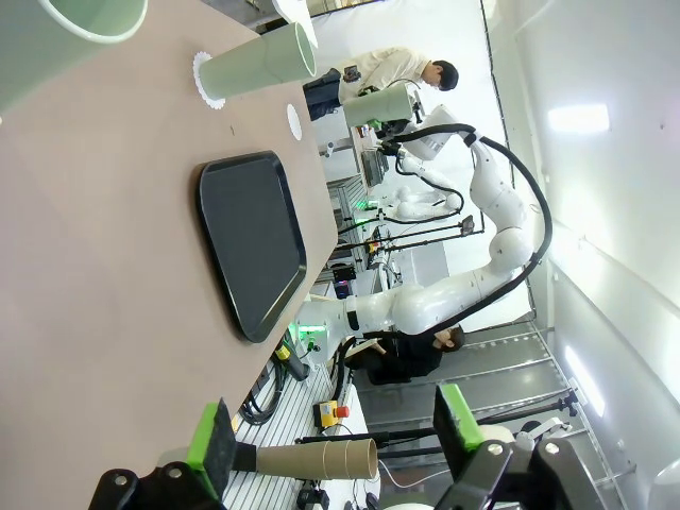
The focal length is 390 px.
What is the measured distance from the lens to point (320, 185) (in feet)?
3.52

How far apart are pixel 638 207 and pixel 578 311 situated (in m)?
1.48

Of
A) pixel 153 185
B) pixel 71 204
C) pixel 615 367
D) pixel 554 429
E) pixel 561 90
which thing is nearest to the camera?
pixel 71 204

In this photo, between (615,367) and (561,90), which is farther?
(561,90)

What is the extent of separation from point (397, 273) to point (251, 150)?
2.42m

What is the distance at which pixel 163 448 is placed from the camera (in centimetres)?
31.5

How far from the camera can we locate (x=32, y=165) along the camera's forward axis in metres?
0.22

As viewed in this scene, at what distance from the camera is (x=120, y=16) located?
140 millimetres

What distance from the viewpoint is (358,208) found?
2726 millimetres

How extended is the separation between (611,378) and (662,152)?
194.6 cm

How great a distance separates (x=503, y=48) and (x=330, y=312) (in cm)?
351.5

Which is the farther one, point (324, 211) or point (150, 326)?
point (324, 211)

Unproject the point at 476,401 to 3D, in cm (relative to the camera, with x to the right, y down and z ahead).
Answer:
(143.2, 145.9, 364.4)

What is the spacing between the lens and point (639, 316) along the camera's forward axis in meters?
2.18

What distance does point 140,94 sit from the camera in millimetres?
362

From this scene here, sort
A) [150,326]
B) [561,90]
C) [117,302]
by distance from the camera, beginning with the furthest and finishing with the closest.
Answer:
[561,90] > [150,326] > [117,302]

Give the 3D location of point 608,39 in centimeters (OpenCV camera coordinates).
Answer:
(187.0, -152.9, 187.0)

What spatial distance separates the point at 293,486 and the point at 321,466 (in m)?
0.25

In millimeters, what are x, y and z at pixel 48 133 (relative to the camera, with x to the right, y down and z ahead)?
(-236, -103, 238)

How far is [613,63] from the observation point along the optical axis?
6.271 ft

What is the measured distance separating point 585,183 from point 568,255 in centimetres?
82.4

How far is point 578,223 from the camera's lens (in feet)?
10.03

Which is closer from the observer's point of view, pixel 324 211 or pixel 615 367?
pixel 324 211
